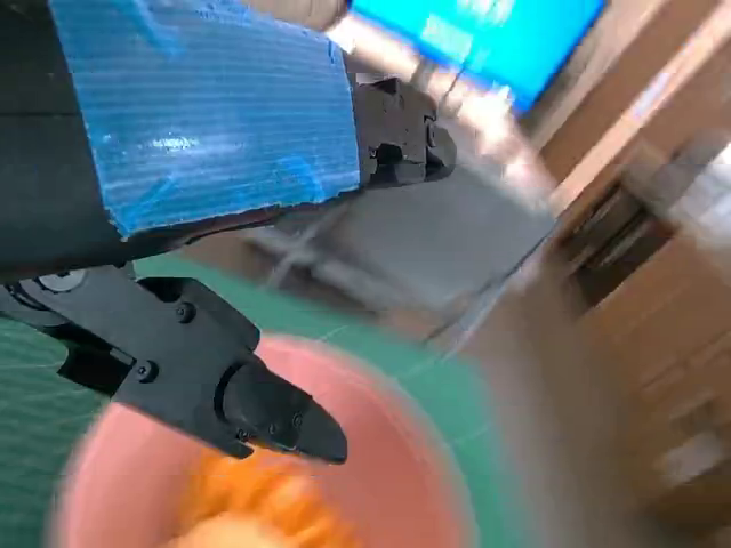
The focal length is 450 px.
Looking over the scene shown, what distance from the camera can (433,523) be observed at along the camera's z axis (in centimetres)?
25.7

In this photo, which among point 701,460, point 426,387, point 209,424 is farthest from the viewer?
point 701,460

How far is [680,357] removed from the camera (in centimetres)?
214.0

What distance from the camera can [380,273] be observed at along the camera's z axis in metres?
1.139

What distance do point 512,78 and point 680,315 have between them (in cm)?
183.7

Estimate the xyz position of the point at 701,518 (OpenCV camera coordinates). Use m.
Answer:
(1.291, 0.925, 1.700)

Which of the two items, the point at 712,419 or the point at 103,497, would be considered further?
the point at 712,419

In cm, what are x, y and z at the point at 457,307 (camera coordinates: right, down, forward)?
(25.9, 8.5, 124.7)

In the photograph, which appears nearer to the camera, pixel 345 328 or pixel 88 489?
pixel 88 489

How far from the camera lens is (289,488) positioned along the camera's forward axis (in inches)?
11.14

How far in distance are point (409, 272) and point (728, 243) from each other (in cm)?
204.3

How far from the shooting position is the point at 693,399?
77.77 inches

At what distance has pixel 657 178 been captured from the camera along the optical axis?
9.493ft

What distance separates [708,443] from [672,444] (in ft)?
0.493

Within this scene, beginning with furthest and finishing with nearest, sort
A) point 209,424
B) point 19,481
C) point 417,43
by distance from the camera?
1. point 417,43
2. point 19,481
3. point 209,424

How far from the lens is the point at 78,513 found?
0.164m

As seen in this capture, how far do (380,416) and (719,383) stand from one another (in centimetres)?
224.6

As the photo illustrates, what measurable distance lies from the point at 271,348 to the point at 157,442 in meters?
0.080

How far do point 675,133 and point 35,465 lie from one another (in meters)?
3.663

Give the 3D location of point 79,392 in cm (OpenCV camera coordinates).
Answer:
(-18.9, 7.7, 29.5)

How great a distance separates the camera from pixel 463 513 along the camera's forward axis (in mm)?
380

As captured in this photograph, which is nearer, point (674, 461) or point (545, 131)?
point (674, 461)

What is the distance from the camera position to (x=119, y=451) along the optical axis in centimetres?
19.9
